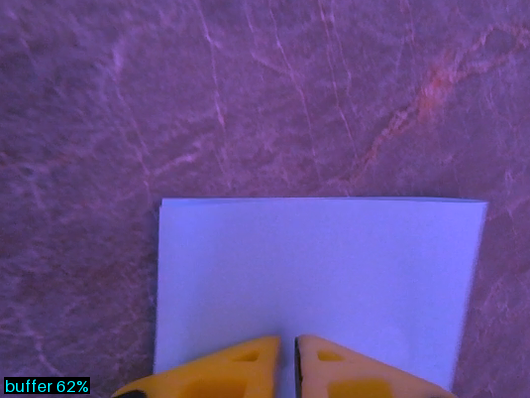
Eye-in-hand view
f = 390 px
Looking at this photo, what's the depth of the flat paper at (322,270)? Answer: In camera coordinates, the flat paper at (322,270) has a depth of 0.093 m.
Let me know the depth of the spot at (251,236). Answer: Along the camera's viewing axis, the spot at (251,236) is 0.082 m out.
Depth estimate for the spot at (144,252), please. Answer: The distance between the camera and the spot at (144,252) comes out to 0.072 m.
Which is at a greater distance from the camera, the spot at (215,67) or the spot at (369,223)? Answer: From the camera's viewpoint, the farther of the spot at (215,67) and the spot at (369,223) is the spot at (369,223).
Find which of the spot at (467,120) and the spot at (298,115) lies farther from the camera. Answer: Comparing how far the spot at (467,120) and the spot at (298,115) are from the camera, the farther is the spot at (467,120).
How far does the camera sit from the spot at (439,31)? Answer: The spot at (439,31) lies at roughly 0.101 m from the camera.
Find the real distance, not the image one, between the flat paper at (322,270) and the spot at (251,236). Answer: Measured point to point, the flat paper at (322,270) and the spot at (251,236) are 0.022 m apart.
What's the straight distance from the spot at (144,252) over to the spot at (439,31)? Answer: A straight line from the spot at (144,252) to the spot at (439,31) would be 0.091 m long.
